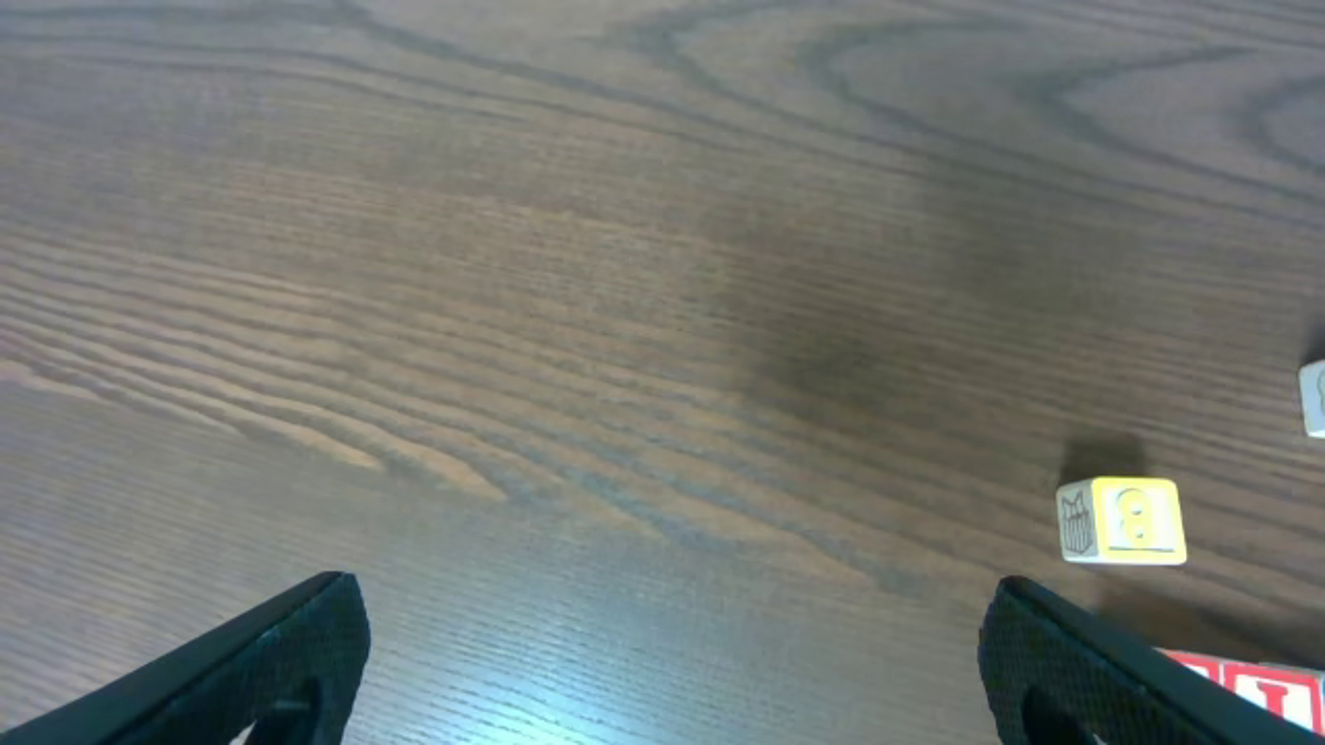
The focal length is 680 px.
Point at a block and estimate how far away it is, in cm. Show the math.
Position in the image: (1121, 514)
Endpoints: (1121, 479), (1121, 563)
Size in pixels = 563 - 479 = 84 px
Actual size ≈ 3.0 cm
Depth = focal length * actual size / size in pixels = 680 * 3.0 / 84 = 24.3 cm
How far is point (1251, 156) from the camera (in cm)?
30.6
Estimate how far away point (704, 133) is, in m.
0.339
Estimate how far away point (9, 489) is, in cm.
32.3
